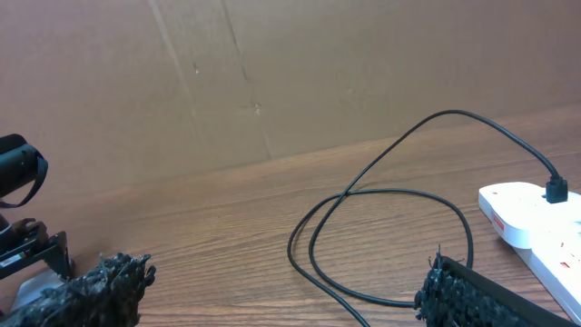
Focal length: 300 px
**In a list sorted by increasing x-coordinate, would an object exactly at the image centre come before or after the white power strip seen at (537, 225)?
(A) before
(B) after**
A

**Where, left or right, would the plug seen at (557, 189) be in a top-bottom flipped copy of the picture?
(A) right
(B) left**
A

